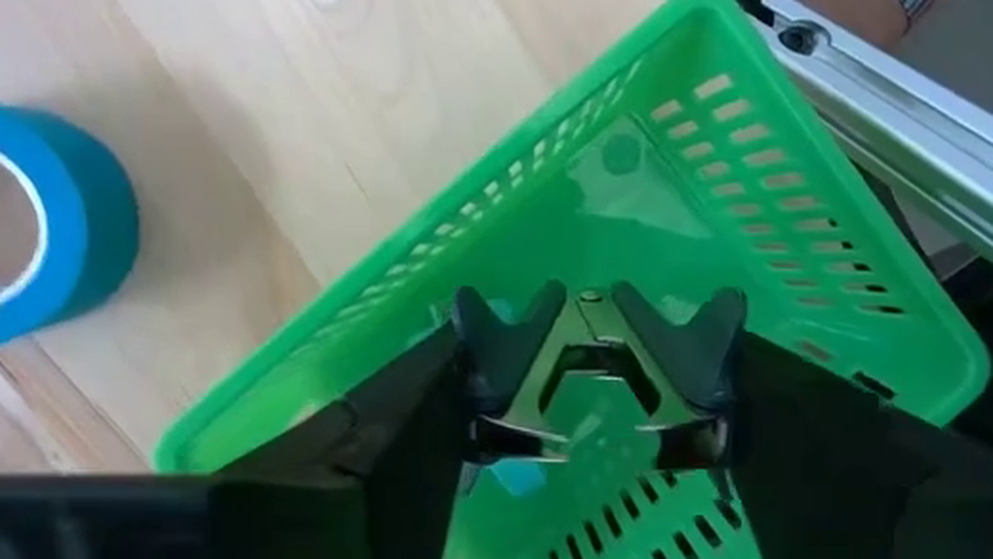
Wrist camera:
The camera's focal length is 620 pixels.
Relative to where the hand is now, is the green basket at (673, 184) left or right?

It's right for the green basket at (673, 184).

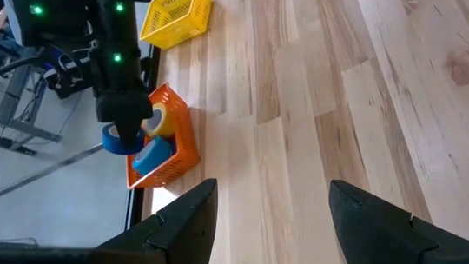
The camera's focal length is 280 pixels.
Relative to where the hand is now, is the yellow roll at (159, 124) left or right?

It's left for the yellow roll at (159, 124).

